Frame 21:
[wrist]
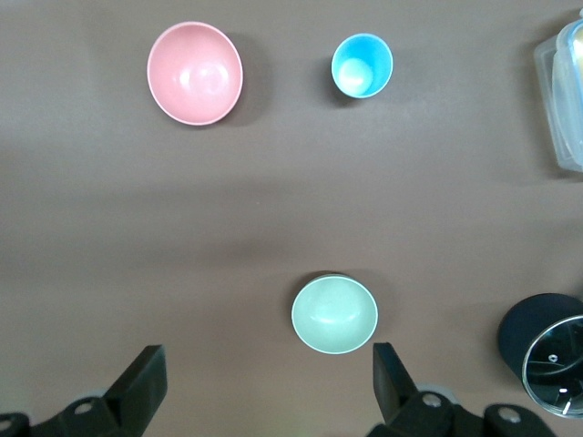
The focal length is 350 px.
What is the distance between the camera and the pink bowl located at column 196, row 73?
Approx. 52.7 centimeters.
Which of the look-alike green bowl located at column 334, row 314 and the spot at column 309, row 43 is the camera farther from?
The look-alike green bowl located at column 334, row 314.
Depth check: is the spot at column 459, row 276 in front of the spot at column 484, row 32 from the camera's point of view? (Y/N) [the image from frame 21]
N.
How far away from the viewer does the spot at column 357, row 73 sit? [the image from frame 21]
Approx. 51.6 centimeters.
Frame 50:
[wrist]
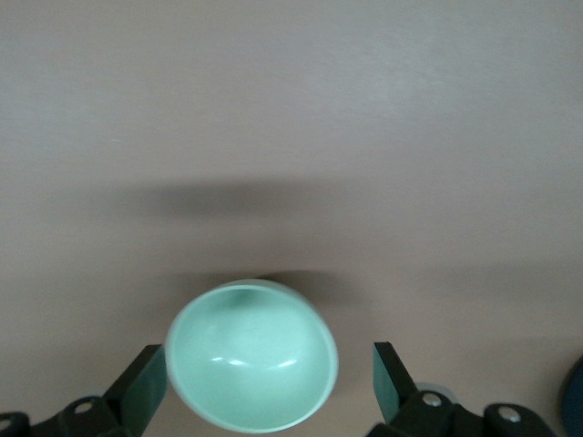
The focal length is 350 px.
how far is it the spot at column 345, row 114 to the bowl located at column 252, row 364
Approx. 23.9 centimeters.
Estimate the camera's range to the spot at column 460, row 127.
Approx. 27.4 centimeters.
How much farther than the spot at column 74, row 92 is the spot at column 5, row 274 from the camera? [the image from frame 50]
Approx. 4.4 centimeters.
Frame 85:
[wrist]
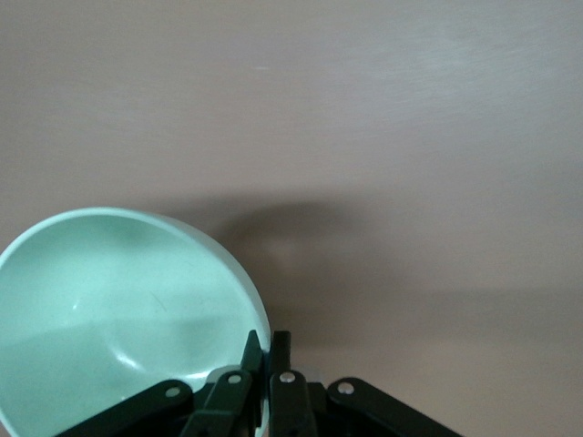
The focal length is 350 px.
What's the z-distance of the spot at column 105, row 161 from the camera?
Approx. 23.4 centimeters.
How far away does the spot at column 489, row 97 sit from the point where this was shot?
Approx. 19.3 centimeters.
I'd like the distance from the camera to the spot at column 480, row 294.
Approx. 21.6 centimeters.
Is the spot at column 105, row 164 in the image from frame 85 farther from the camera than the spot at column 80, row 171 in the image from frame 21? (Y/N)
N.
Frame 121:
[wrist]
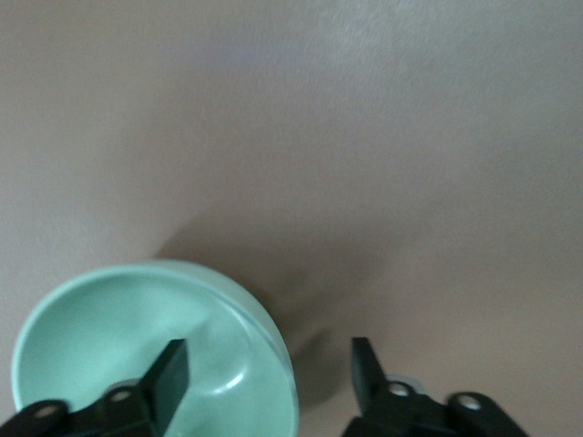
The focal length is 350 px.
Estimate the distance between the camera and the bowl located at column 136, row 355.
Approx. 18.8 centimeters.
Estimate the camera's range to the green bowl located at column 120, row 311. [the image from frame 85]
Approx. 18.8 centimeters.
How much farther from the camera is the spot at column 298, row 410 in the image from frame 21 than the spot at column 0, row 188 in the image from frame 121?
46.0 centimeters.
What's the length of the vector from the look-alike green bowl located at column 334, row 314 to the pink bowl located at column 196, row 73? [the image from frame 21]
Approx. 44.7 centimeters.
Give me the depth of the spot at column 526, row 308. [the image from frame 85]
Approx. 21.3 centimeters.
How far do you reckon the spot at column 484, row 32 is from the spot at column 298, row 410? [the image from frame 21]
Approx. 70.0 centimeters.
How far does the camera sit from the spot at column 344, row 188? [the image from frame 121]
Approx. 18.7 centimeters.
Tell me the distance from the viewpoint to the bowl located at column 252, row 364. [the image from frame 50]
Approx. 33.0 centimeters.
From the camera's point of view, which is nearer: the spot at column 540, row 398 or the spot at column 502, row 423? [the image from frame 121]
The spot at column 502, row 423.
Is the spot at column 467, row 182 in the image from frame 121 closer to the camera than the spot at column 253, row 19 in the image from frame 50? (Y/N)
Y.
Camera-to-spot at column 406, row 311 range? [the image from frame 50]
Approx. 31.3 centimeters.
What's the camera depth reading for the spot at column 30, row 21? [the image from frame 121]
Approx. 18.2 centimeters.
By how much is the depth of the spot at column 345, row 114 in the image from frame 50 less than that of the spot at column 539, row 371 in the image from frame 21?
27.0 centimeters.
